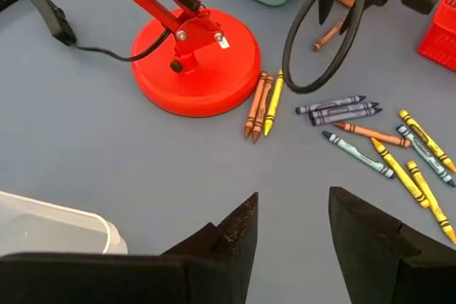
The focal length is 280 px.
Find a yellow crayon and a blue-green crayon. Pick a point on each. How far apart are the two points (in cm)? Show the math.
Yellow crayon: at (409, 183), depth ~ 29.8 cm
Blue-green crayon: at (334, 139), depth ~ 31.2 cm
Gap in the image plane ~ 9.1 cm
Depth gap = 31.2 - 29.8 = 1.4 cm
Straight-line distance = sqrt(gap in the image plane**2 + depth gap**2) = sqrt(9.1**2 + 1.4**2) = 9.2 cm
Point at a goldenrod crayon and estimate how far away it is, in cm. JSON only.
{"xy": [409, 120], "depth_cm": 33.4}
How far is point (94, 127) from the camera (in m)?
0.292
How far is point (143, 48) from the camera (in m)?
0.309
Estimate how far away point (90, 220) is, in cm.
20.9
